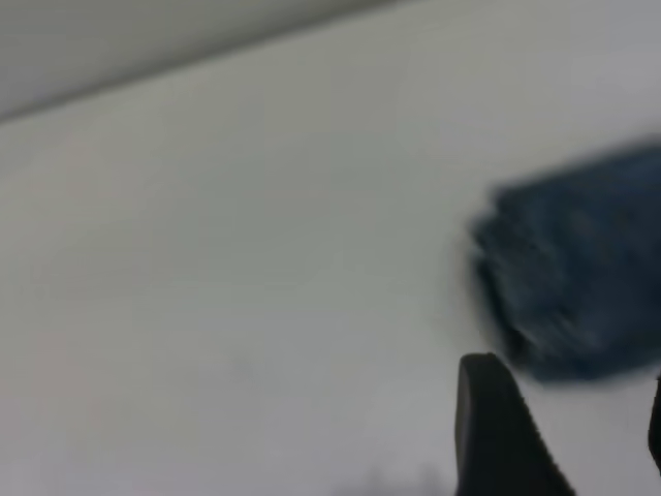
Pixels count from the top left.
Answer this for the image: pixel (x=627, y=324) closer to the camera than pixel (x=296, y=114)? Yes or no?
Yes.

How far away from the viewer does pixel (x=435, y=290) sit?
57.2 cm.

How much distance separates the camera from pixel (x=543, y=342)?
50.9 cm.

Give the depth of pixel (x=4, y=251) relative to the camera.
65.5 cm.

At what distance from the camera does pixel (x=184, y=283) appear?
60.9 cm.

